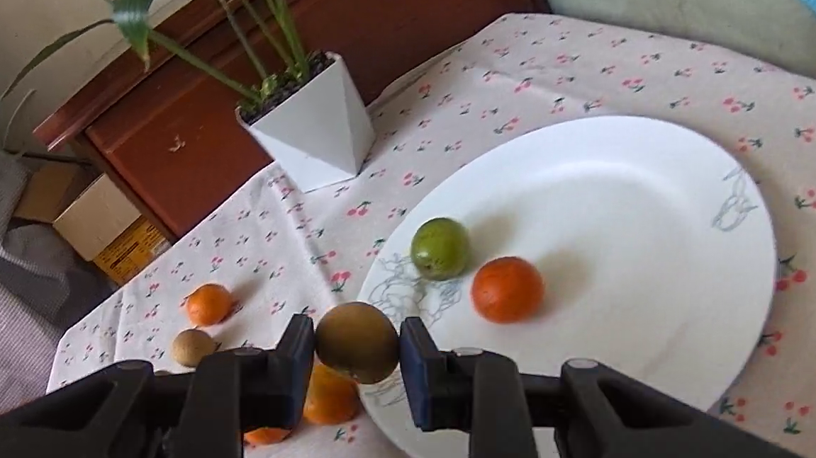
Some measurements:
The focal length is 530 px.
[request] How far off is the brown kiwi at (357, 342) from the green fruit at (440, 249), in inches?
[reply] about 5.1 in
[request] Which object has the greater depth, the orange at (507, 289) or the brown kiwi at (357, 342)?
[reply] the orange
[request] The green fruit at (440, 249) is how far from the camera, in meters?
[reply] about 0.255 m
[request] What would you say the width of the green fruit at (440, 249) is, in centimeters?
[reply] about 3.0 cm
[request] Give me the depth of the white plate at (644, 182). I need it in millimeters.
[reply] about 234 mm
